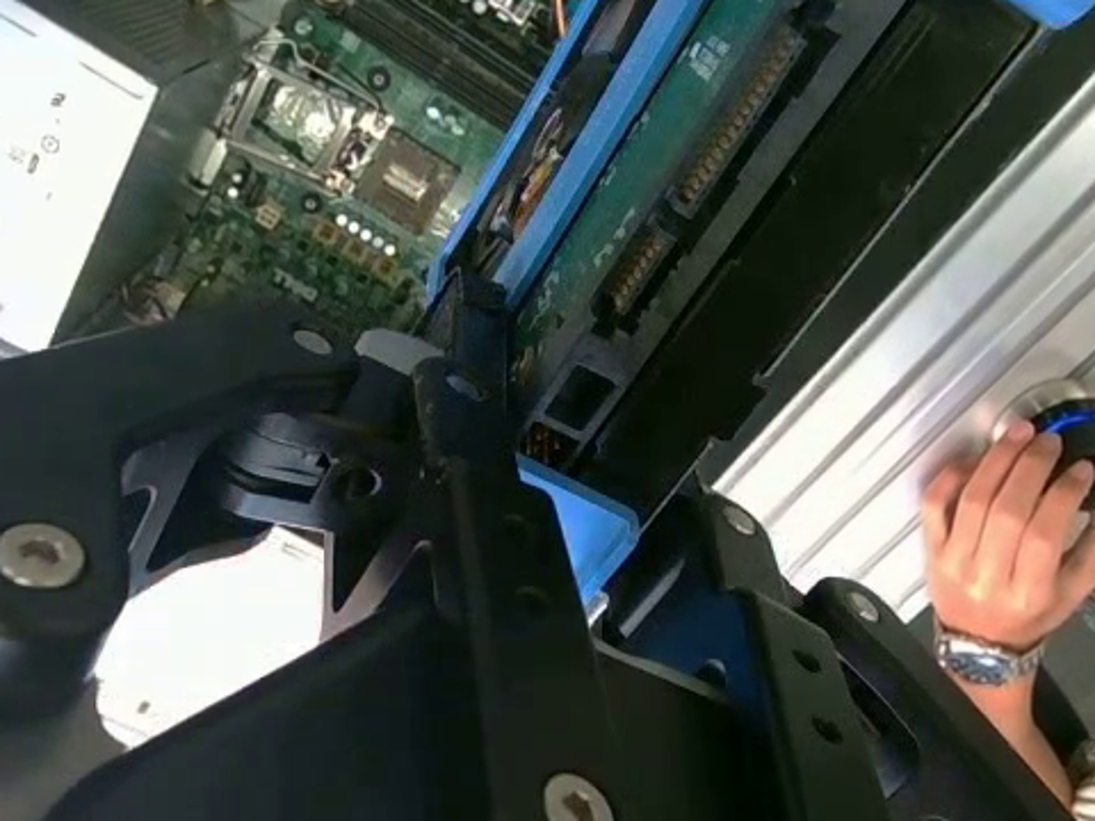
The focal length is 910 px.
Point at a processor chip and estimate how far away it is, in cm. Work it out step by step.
Position in the image: (409, 181)
Endpoints: (372, 161), (440, 203)
Apparent size = √((440 − 372)² + (203 − 161)²) = 80 px
Physical size ≈ 4.1 cm
Distance = focal length × physical size / apparent size = 910 × 4.1 / 80 = 46.6 cm
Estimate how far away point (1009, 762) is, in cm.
10.1
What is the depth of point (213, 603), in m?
0.648
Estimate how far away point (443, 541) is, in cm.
9.0
